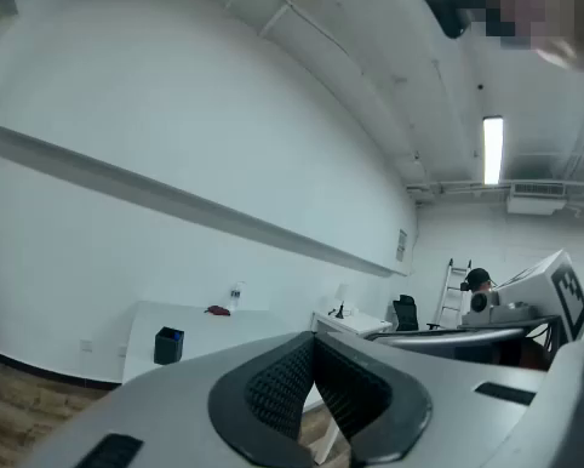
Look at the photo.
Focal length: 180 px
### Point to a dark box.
(x=167, y=343)

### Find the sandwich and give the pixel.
Sandwich not visible

